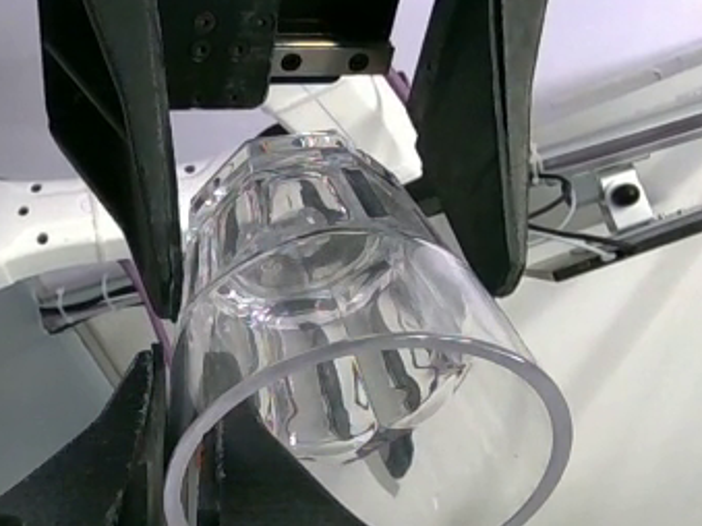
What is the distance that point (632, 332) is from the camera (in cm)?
108.6

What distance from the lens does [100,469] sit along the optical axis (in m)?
0.09

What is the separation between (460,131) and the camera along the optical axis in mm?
196

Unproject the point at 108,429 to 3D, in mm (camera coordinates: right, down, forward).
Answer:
(-31, 21, 101)

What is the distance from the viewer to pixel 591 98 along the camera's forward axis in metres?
0.84

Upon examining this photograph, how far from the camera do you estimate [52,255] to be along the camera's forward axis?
0.50 meters

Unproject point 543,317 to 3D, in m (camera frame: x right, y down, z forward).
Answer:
(0.236, 0.069, 1.061)

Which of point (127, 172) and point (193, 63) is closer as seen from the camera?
point (127, 172)

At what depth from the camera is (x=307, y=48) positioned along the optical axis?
223mm

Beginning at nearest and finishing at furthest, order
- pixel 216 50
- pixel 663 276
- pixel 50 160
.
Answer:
pixel 216 50, pixel 50 160, pixel 663 276

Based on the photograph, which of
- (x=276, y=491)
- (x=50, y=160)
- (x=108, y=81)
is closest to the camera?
(x=276, y=491)

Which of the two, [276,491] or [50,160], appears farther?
[50,160]

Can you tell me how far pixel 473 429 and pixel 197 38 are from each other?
118 mm

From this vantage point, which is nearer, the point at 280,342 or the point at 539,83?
the point at 280,342

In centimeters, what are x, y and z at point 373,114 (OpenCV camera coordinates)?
(1.1, -7.8, 43.6)

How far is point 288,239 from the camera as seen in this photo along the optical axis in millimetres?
139

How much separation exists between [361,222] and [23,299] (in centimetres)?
76.9

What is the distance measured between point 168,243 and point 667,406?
1119mm

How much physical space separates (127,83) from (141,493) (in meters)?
0.10

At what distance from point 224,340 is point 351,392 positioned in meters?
0.03

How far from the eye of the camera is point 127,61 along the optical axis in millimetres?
153

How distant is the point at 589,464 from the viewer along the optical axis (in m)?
1.21

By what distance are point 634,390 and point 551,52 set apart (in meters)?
0.53
